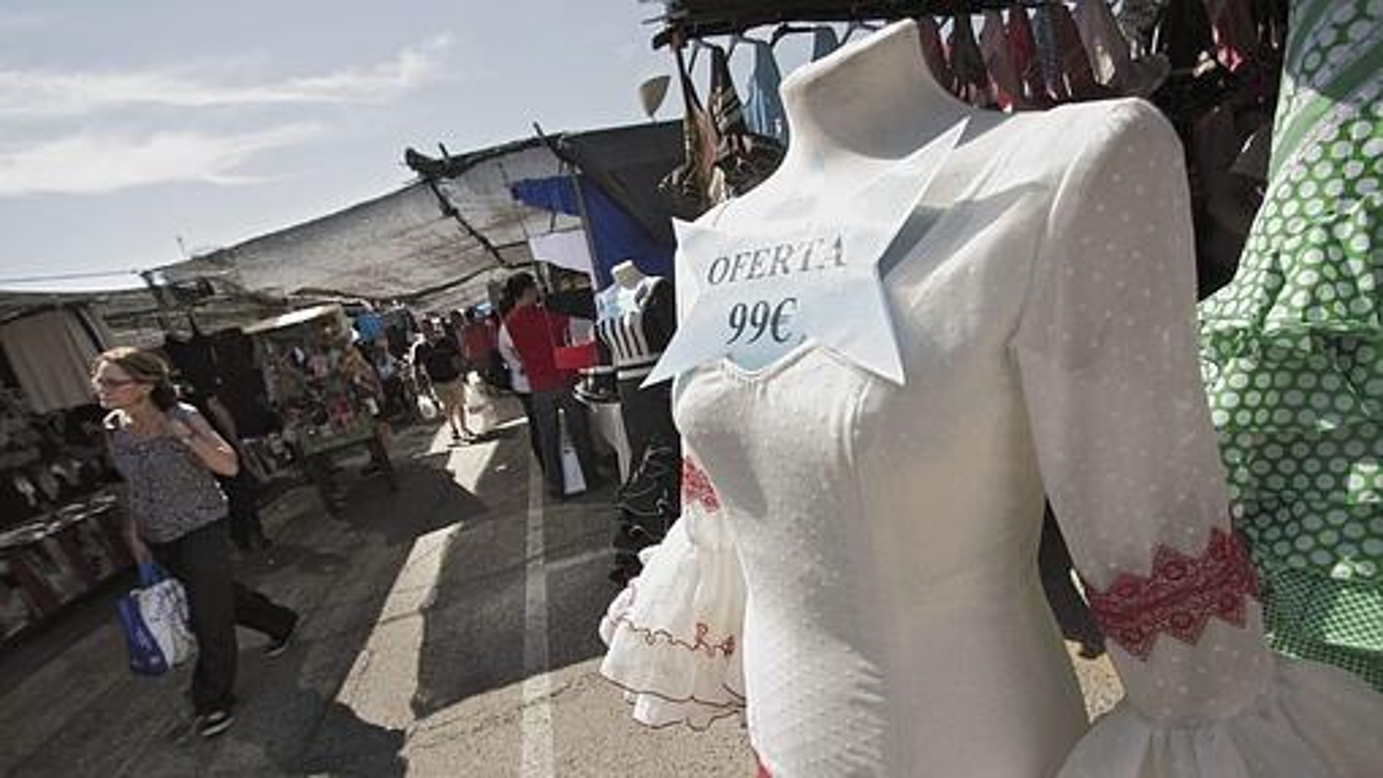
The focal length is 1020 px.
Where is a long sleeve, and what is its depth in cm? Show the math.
Position in the image: (682, 619)
Endpoints: (665, 725), (692, 456)
Size in pixels = √((692 - 665)² + (725 - 456)²) = 270 px
Physical size ≈ 32.0 cm
Depth = focal length · physical size / size in pixels = 1020 · 32.0 / 270 = 120.9 cm
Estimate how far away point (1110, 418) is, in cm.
88.0
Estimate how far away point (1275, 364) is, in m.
0.980
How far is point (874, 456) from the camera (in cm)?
91.9
